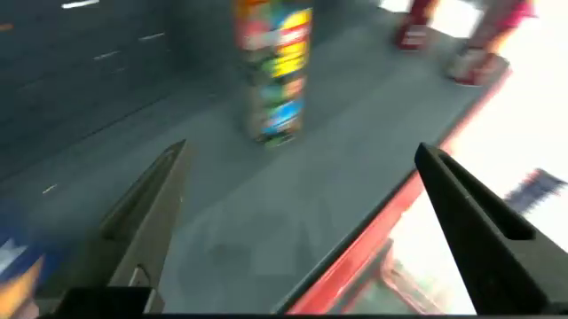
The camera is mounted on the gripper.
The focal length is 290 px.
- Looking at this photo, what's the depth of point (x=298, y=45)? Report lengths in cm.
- It's about 29.0 cm away.
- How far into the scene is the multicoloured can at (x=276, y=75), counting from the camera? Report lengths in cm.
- It's roughly 30.4 cm from the lens.
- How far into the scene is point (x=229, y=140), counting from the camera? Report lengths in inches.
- The camera is 16.2 in from point (x=229, y=140).
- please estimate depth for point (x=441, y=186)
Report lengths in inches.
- I'd estimate 4.2 in.
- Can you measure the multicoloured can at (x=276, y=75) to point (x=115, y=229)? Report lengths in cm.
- The distance is about 25.4 cm.
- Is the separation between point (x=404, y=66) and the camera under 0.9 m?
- yes
